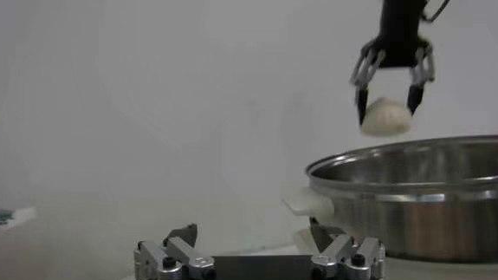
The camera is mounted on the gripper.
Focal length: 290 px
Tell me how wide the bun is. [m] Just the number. 0.066
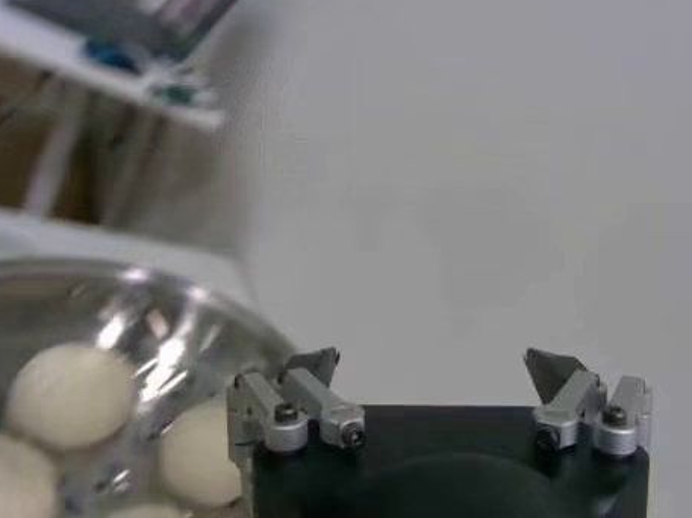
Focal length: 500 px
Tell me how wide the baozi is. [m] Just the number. 0.080
